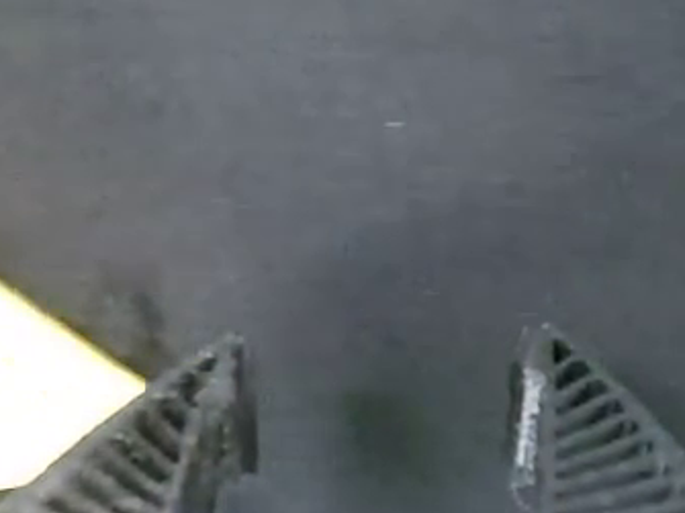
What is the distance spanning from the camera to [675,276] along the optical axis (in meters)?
0.143

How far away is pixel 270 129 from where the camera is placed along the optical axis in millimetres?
146

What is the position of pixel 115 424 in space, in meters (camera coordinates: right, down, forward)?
(-0.026, 0.019, 0.106)

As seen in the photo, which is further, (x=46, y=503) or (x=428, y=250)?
(x=428, y=250)

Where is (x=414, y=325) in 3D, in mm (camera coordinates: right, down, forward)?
(11, 11, 143)

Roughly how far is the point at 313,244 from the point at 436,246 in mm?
19

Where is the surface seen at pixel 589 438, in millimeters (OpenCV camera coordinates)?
(28, 20, 105)

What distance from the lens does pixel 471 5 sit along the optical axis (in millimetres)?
147

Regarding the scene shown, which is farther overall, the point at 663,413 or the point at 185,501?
the point at 663,413

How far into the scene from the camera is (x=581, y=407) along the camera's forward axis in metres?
0.110

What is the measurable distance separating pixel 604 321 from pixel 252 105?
0.210 feet

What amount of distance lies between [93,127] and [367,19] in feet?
0.153

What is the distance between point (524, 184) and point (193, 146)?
0.052m

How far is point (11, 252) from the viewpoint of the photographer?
0.478ft

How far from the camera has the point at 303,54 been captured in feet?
0.481

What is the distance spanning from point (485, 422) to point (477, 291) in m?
0.020

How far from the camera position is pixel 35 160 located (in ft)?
0.481

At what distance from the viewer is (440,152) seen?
0.145 m

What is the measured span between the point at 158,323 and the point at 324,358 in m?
0.026

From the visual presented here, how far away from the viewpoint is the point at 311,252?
144 mm
